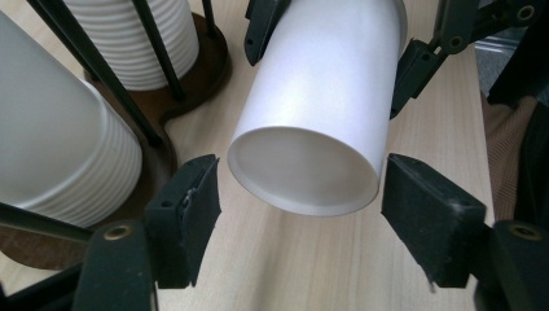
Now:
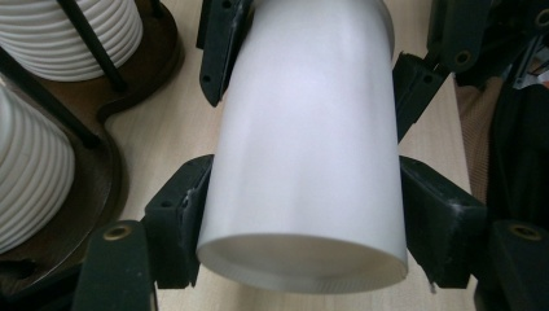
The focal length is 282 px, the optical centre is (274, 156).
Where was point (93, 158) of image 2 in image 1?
[156, 156]
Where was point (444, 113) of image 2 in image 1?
[470, 130]
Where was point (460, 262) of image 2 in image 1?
on the gripper
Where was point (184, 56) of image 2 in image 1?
[231, 71]
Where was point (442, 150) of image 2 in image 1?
[466, 165]
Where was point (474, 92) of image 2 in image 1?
[506, 111]
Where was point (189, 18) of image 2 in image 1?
[237, 37]
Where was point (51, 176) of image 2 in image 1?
[127, 168]
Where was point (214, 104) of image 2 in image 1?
moved
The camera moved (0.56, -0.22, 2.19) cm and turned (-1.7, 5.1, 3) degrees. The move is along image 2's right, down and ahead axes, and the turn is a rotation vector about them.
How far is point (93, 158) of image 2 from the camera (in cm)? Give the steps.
Match in image 1: (156, 156)
Lens distortion: small
With the camera's turn undone = (156, 156) rotated by (1.7, -5.1, -3) degrees = (125, 155)
Shift in x = 125 - 93 = 32 px
Pixels from centre = 125 - 274 = -149 px
Depth = (focal length × move right - pixels from centre × move ahead) / shift = (282 × 0.56 - (-149) × 2.19) / 32 = (157.92 - (-326.31)) / 32 = 484.23 / 32 = 15.1 cm
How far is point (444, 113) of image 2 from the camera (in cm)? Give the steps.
Match in image 1: (470, 130)
Lens distortion: small
With the camera's turn undone = (470, 130) rotated by (1.7, -5.1, -3) degrees = (434, 114)
Shift in x = 434 - 444 = -10 px
Pixels from centre = 434 - 274 = 160 px
Depth = (focal length × move right - pixels from centre × move ahead) / shift = (282 × 0.56 - 160 × 2.19) / (-10) = (157.92 - 350.4) / (-10) = -192.48 / (-10) = 19.2 cm
